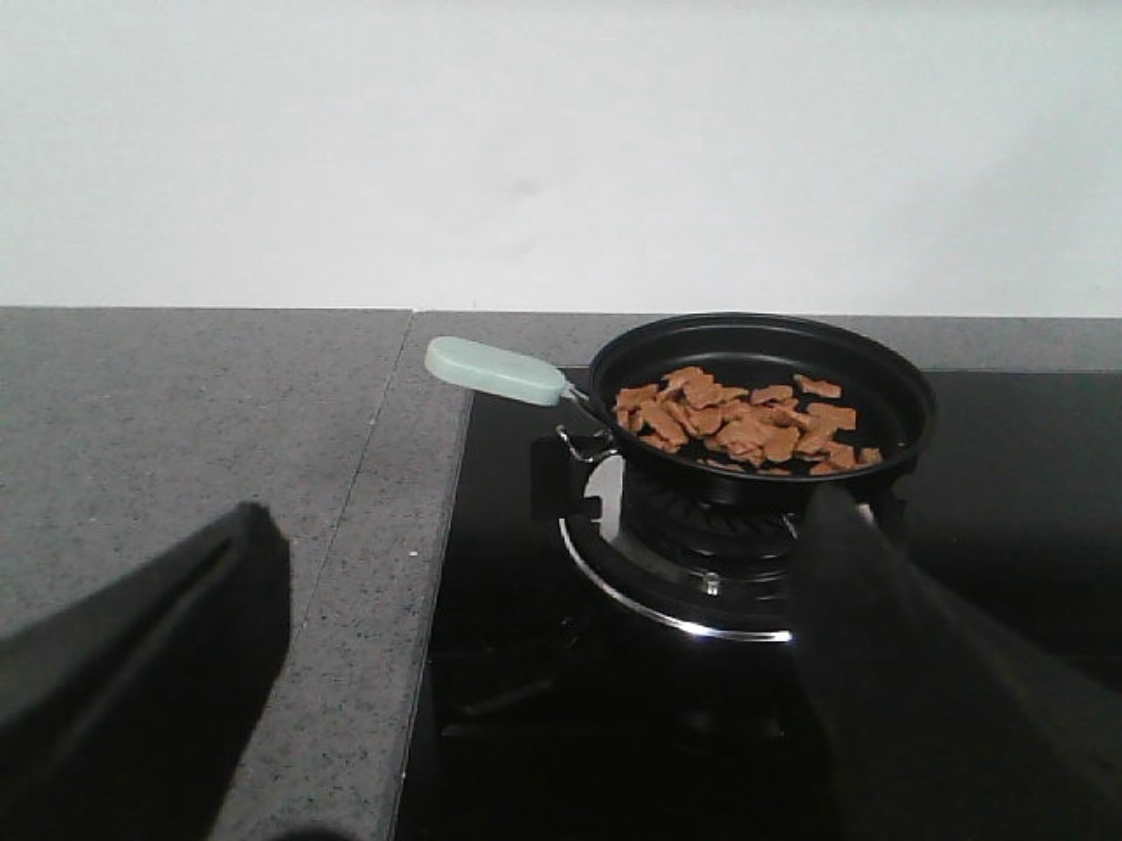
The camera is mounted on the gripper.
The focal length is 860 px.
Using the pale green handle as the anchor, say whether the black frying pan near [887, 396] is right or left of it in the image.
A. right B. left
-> A
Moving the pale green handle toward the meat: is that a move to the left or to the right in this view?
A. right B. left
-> A
